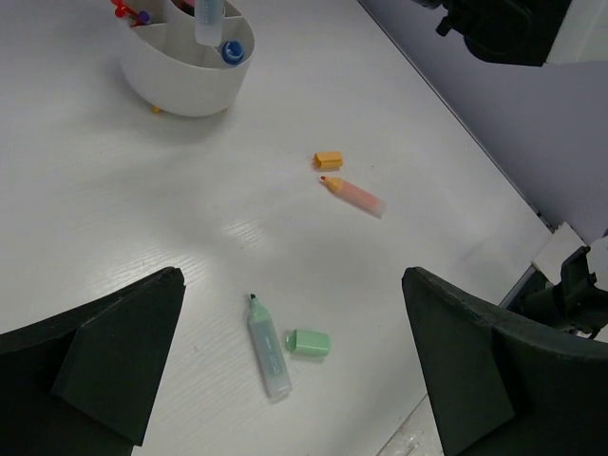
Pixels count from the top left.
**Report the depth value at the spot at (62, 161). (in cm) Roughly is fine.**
37

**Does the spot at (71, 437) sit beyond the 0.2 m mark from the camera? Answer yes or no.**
no

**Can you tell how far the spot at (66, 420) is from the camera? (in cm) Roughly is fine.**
8

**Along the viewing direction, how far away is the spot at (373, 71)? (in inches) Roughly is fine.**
28

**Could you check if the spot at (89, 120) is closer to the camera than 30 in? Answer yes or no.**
yes

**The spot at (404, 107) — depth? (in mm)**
690

